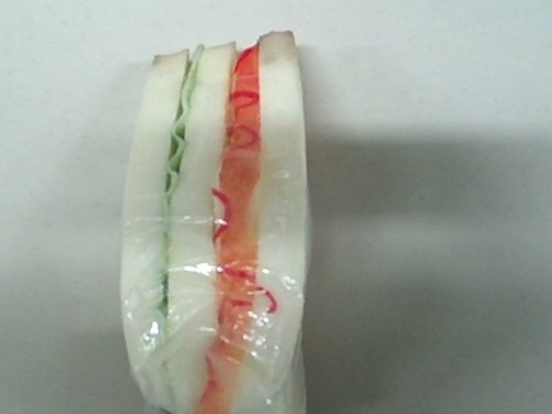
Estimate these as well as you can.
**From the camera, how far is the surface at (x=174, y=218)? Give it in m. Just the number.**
0.142

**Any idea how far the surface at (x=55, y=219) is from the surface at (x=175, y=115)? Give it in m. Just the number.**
0.085

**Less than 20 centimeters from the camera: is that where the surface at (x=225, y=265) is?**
Yes.

